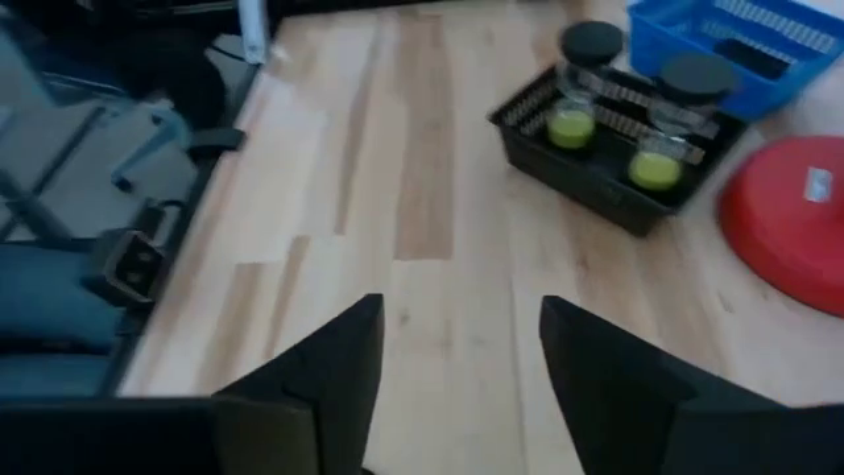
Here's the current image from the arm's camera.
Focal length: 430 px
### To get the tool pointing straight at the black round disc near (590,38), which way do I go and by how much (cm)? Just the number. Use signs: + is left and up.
[-10.8, 8.3]

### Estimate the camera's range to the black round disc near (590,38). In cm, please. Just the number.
30.4

